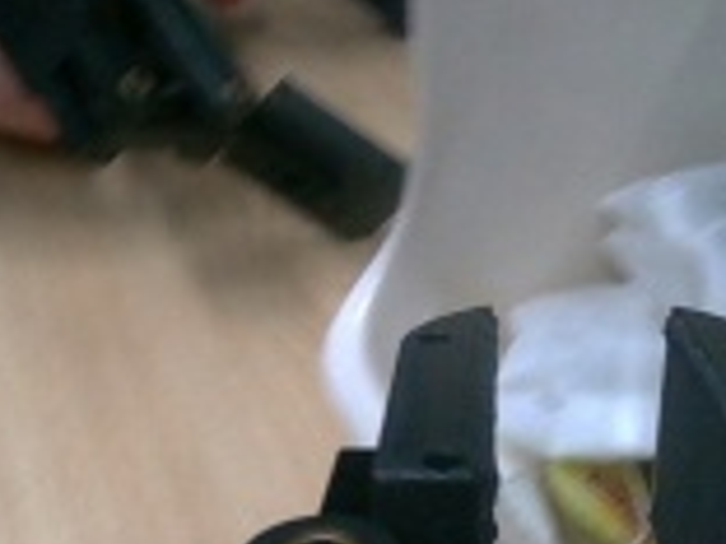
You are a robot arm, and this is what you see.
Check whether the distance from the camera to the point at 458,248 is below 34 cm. yep
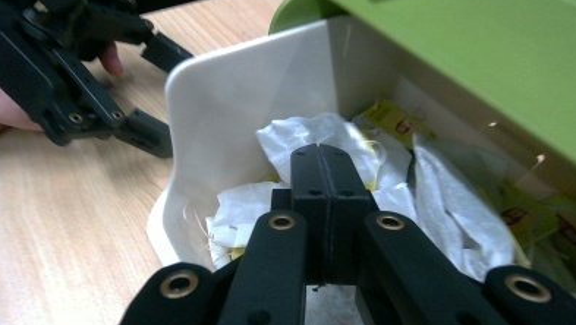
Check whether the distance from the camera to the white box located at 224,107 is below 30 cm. yep
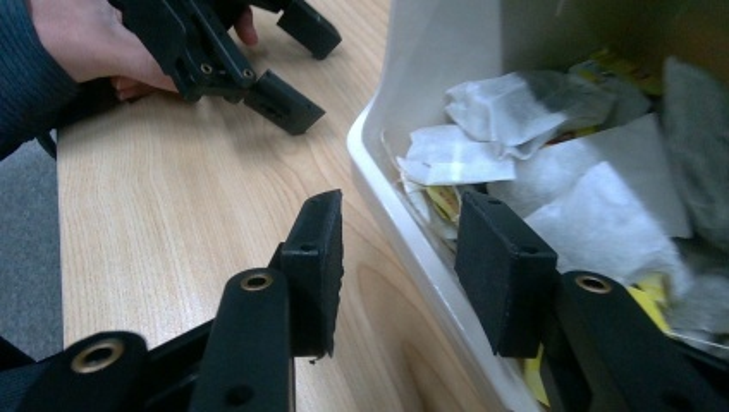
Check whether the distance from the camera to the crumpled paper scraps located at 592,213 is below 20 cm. yep
